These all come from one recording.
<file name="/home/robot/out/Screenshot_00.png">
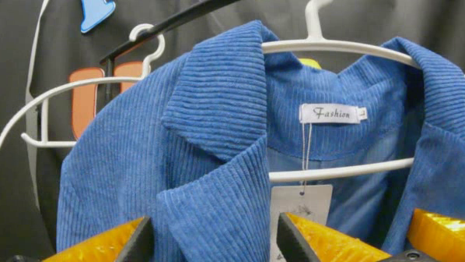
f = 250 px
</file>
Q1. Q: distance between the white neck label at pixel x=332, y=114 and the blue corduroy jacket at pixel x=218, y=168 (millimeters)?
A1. 92 mm

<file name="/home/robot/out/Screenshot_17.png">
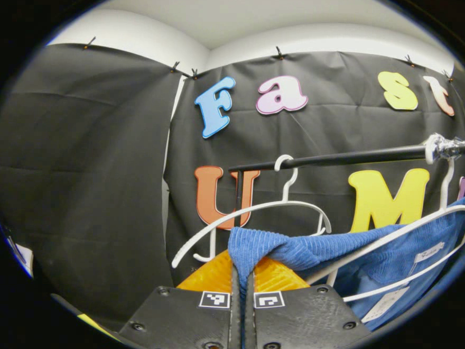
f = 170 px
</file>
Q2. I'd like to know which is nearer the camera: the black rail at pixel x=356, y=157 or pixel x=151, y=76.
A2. the black rail at pixel x=356, y=157

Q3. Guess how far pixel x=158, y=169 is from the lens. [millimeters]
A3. 697 mm

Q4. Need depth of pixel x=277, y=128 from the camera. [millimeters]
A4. 572 mm

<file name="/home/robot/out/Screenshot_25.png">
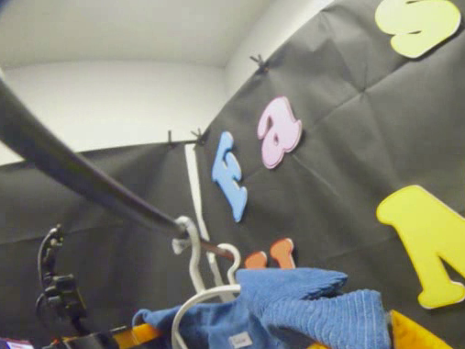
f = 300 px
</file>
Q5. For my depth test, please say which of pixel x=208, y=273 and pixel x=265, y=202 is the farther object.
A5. pixel x=208, y=273

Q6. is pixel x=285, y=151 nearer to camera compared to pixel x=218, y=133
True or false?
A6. true

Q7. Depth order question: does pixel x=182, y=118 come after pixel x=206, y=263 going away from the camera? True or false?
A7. true

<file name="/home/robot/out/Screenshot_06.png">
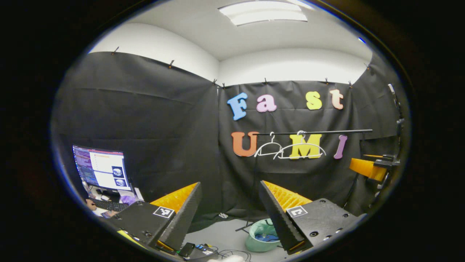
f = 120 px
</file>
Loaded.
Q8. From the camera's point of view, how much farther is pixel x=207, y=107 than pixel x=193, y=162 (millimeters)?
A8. 197 mm

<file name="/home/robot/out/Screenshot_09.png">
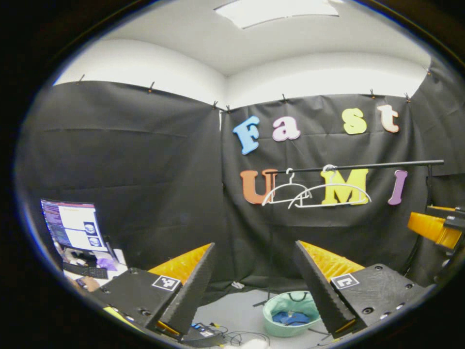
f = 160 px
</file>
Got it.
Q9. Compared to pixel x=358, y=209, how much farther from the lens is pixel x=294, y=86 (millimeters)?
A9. 670 mm

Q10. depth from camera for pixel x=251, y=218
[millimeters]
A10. 1077 mm

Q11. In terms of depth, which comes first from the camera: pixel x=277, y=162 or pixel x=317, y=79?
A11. pixel x=277, y=162

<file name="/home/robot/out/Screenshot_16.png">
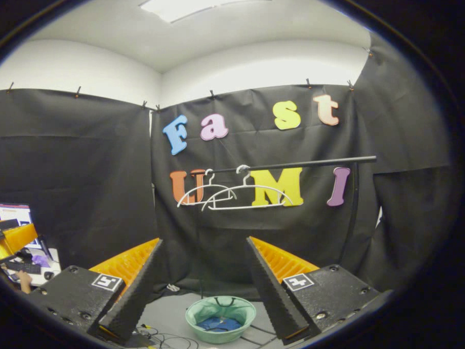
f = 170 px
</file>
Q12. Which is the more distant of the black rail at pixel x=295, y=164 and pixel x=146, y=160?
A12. pixel x=146, y=160

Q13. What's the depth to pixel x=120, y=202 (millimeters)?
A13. 1009 mm

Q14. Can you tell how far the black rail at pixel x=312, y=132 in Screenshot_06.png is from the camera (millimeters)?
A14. 530 mm

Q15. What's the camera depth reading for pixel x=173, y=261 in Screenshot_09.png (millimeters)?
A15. 111 mm

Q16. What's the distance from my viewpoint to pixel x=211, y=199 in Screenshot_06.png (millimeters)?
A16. 1009 mm

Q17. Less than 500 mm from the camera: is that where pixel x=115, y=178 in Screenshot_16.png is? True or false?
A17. false

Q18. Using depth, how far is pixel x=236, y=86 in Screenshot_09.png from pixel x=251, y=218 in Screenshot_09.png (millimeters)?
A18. 1868 mm

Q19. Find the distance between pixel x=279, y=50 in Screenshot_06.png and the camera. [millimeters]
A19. 1480 mm

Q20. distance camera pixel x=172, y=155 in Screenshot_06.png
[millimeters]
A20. 769 mm

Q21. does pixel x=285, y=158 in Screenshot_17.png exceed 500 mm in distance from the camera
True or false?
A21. false

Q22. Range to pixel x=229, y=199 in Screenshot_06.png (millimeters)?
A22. 1081 mm

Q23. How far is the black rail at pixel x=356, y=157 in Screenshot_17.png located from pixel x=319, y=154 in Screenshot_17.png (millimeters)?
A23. 366 mm

